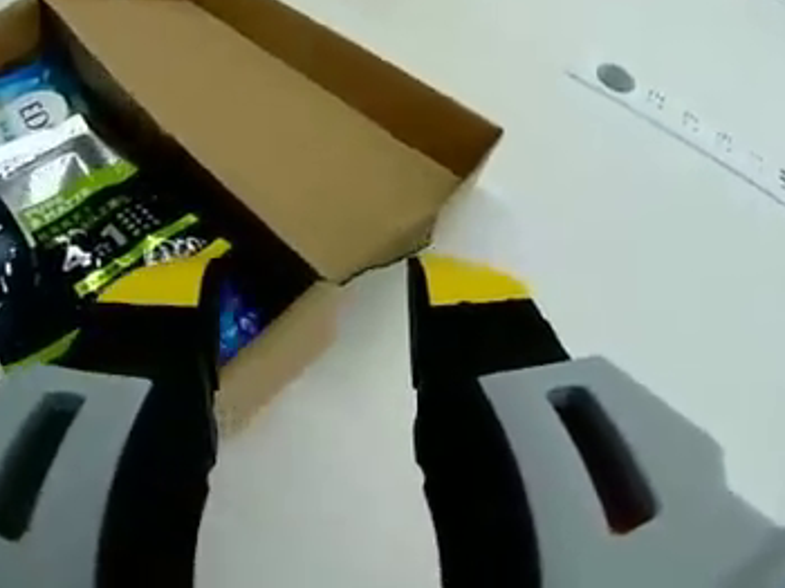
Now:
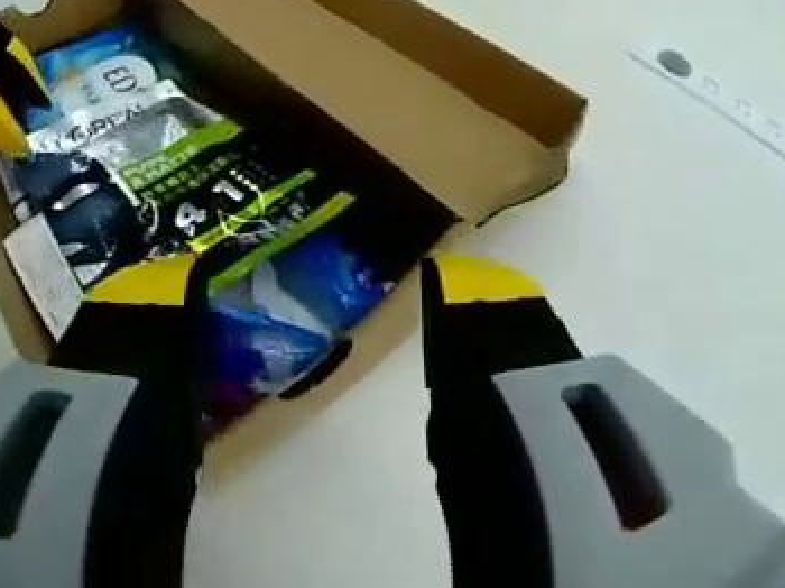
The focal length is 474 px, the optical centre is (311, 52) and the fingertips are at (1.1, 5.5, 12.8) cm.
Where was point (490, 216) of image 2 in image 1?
[357, 273]
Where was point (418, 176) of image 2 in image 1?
[282, 231]
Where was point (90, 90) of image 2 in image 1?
[6, 127]
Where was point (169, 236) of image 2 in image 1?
[57, 279]
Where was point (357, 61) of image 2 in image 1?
[259, 95]
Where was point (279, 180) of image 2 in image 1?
[162, 225]
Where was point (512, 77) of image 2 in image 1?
[424, 106]
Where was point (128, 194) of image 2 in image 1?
[27, 235]
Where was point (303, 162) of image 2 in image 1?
[186, 207]
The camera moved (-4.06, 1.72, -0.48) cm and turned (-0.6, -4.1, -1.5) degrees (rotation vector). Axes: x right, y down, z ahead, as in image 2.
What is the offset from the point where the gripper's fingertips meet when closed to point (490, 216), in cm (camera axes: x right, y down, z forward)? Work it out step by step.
Match in image 1: (357, 273)
Lens distortion: too large to triangulate
Estimated depth ≈ 15.6 cm
Right of the camera ≈ 6.5 cm
Down from the camera ≈ 5.9 cm
From the fingertips = (right, down, depth) - fingertips = (6.5, 5.9, 15.6) - (1.1, 5.5, 12.8) = (5.4, 0.4, 2.8) cm
If I closed now, would that point be between the fingertips? no
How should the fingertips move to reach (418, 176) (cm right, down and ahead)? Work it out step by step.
Match in image 1: (282, 231)
Lens distortion: small
Corrected for the turn = (282, 231) rotated by (0.6, 4.1, 1.5) degrees = (311, 225)
Parallax in x = 311 - 418 = -107 px
Pixels from centre = 311 - 311 = 0 px
Depth = (focal length × move right - pixels from centre × move ahead) / parallax = (474 × (-4.06) - 0 × (-0.48)) / (-107) = (-1924.44 - 0) / (-107) = -1924.44 / (-107) = 18.0 cm
Right of the camera ≈ 4.2 cm
Down from the camera ≈ 4.9 cm
From the fingertips = (right, down, depth) - fingertips = (4.2, 4.9, 18.0) - (1.1, 5.5, 12.8) = (3.1, -0.6, 5.2) cm
If I closed now, would that point be between the fingertips? no
